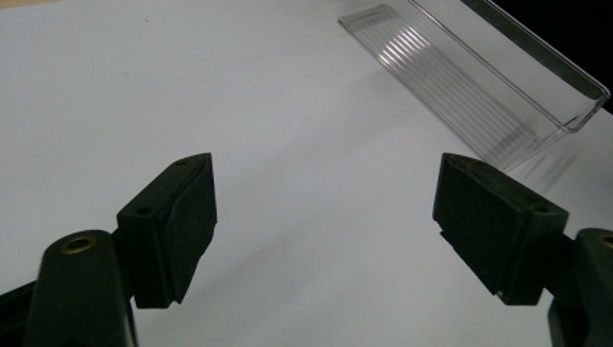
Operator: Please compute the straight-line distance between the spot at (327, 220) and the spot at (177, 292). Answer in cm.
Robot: 17.0 centimeters
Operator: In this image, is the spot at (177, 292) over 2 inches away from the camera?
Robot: Yes
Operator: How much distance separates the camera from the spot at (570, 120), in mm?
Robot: 284 millimeters
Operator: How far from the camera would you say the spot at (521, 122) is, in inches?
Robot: 13.8 inches
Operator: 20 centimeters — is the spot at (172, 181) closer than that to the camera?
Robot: Yes
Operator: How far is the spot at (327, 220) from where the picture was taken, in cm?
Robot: 23.8 centimeters
